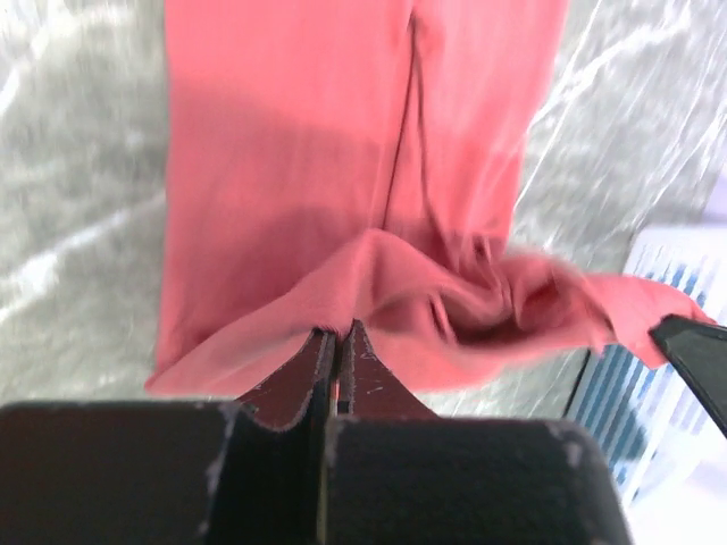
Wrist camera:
Operator: Between the point at (588, 85) and the point at (479, 376), which is nearer the lens?
Robot: the point at (479, 376)
Operator: Which of the point at (312, 77) and the point at (636, 365) is at the greater distance from the camera?
Robot: the point at (636, 365)
Operator: Could you estimate how far the point at (105, 93) is from the camera in centimeters?
Robot: 17.2 cm
Operator: Could you work out the distance between the point at (636, 365) and the point at (588, 85) in centimeters?
Robot: 29.9 cm
Operator: is the camera less than 9 cm away from the point at (90, 388)
Robot: no
Operator: the depth at the point at (289, 111) in centimeters?
Robot: 21.6 cm
